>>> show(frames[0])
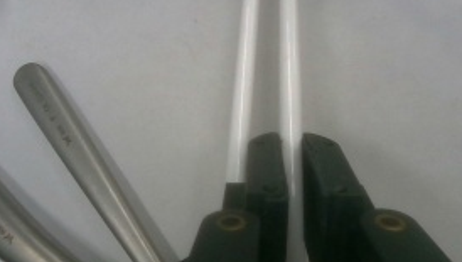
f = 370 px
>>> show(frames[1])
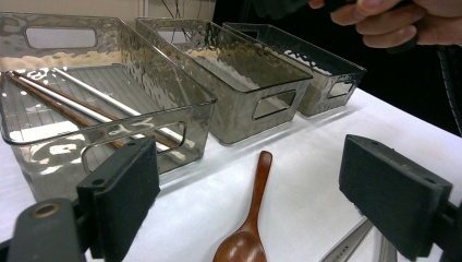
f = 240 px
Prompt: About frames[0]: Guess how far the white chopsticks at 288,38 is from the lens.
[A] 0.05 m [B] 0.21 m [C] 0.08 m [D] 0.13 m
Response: D

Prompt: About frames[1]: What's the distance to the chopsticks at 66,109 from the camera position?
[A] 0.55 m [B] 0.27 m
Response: B

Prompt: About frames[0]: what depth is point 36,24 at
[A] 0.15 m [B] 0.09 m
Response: A

